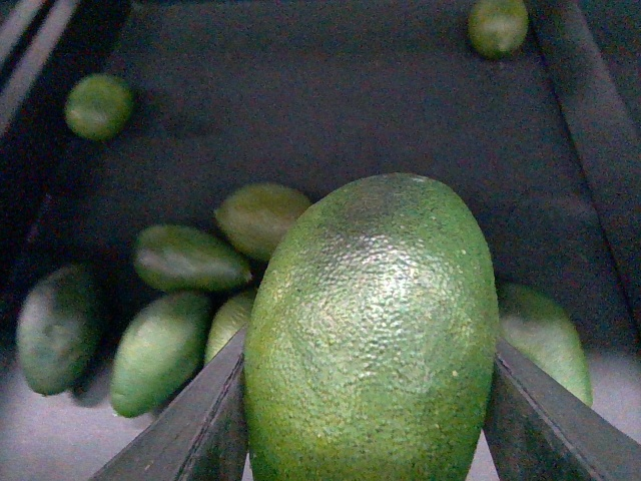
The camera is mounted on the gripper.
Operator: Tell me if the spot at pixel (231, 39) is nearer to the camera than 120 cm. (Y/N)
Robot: Y
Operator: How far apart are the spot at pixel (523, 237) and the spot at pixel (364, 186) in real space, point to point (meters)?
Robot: roughly 0.306 m
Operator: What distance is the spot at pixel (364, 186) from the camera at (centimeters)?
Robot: About 8.8 cm from the camera.
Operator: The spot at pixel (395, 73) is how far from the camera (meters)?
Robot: The depth is 0.456 m.
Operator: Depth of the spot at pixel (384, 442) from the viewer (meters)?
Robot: 0.066 m.
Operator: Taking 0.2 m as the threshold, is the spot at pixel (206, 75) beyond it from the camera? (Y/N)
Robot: Y
